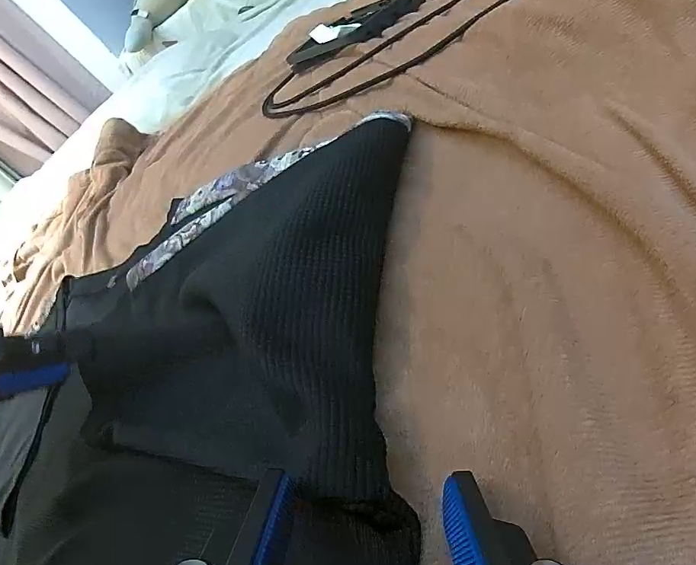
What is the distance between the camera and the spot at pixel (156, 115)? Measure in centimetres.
77 cm, roughly.
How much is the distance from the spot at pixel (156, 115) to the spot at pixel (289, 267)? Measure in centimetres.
Straight line: 73 cm.
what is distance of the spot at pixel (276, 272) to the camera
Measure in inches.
Around 7 in.
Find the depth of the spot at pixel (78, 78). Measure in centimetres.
Somewhere near 122 cm.
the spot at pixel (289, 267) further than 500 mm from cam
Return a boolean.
false
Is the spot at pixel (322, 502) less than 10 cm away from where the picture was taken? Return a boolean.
false
